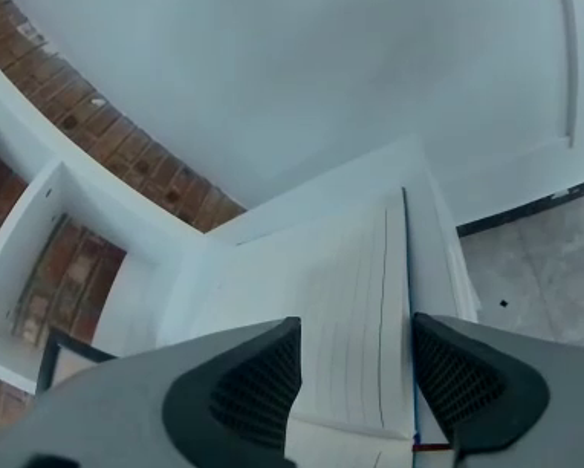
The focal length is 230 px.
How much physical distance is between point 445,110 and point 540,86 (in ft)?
0.78

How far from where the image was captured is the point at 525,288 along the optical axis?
536mm

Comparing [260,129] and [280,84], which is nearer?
[280,84]

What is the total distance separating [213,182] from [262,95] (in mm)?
377

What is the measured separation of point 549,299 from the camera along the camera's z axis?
0.46 metres

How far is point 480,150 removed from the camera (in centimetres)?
43.8

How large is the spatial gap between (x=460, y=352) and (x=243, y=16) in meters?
0.54

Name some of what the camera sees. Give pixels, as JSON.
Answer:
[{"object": "red ribbon", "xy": [430, 447]}]

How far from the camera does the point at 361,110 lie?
44.7 cm

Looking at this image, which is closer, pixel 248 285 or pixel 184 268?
pixel 248 285

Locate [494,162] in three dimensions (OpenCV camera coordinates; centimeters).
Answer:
(54.4, -18.6, 45.4)

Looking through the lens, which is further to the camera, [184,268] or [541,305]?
[541,305]

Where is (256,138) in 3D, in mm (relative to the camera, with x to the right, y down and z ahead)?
(-100, -244, 578)

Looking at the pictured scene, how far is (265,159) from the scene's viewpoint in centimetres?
63.5

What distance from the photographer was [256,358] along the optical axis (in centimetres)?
7.1

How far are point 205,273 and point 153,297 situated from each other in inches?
7.16

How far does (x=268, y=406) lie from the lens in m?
0.08

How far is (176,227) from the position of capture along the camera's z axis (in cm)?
36.9
